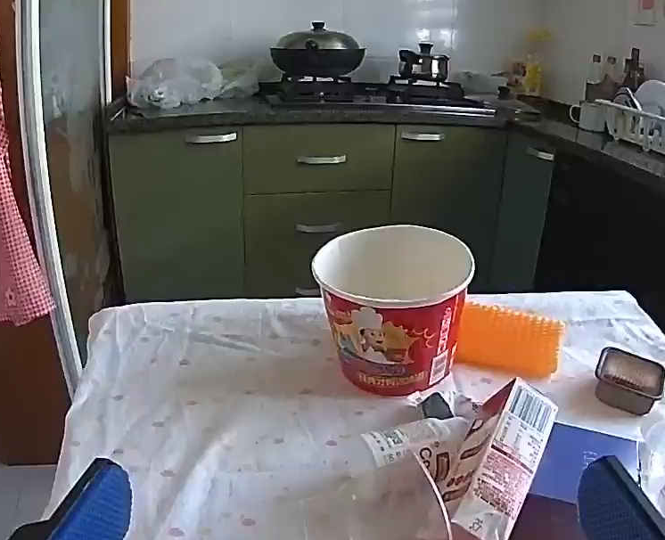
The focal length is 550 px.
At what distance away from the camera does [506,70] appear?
217.5 cm

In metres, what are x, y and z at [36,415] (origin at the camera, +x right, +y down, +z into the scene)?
(-0.714, 0.335, 1.146)

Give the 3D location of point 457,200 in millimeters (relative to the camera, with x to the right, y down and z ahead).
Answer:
(414, -236, 1785)

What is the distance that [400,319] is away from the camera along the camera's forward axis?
1.346 feet

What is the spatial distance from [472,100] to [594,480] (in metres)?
1.925

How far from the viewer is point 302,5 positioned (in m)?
1.918

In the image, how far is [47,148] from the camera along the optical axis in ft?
3.303

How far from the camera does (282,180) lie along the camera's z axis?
5.404ft

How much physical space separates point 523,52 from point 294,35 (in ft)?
3.486

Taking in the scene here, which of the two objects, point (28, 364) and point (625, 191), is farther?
point (625, 191)

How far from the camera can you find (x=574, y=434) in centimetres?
33.7

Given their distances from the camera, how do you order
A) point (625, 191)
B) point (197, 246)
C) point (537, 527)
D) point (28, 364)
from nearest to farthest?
point (537, 527)
point (28, 364)
point (625, 191)
point (197, 246)

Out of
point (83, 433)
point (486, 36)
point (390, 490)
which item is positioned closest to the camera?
point (390, 490)

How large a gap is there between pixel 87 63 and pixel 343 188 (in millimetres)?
857

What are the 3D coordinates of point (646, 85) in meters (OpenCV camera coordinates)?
(1.004, -0.620, 1.498)

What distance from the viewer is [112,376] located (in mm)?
470

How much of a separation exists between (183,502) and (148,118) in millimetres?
1365

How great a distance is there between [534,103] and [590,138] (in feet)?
1.913

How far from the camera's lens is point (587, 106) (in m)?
1.638

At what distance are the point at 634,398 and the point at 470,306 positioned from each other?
0.188 metres

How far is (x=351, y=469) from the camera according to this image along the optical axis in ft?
1.250

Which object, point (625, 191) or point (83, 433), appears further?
point (625, 191)

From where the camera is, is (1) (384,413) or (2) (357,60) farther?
(2) (357,60)
